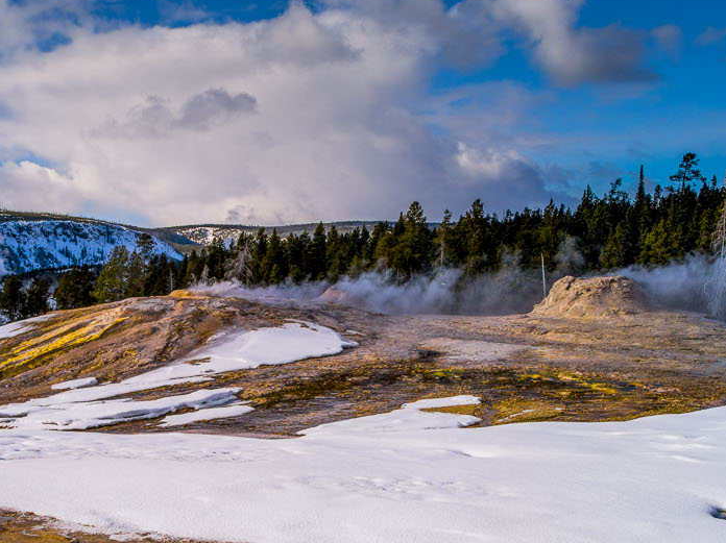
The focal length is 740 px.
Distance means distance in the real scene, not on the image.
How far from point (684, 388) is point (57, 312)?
2793 cm

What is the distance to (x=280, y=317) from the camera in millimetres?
32553

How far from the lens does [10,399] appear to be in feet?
76.2

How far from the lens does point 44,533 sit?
889cm

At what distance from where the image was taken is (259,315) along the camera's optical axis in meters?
32.2

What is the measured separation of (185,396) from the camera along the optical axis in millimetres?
21880

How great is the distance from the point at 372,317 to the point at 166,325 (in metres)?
10.6

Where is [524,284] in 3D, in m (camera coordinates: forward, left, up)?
(68.05, -13.56, -1.56)

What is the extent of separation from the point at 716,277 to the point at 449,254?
22923mm

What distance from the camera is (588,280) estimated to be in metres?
41.5

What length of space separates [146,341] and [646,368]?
1821 centimetres

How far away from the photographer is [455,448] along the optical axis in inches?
551

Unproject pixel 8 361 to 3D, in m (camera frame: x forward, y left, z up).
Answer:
(28.56, 14.61, -3.62)

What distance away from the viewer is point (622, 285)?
4055cm

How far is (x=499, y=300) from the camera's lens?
222 feet

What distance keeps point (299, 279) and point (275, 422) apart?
58.1 metres

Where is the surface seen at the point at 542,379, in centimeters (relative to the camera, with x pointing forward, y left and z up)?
(2443, -558, -358)

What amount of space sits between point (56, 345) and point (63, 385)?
16.5 ft
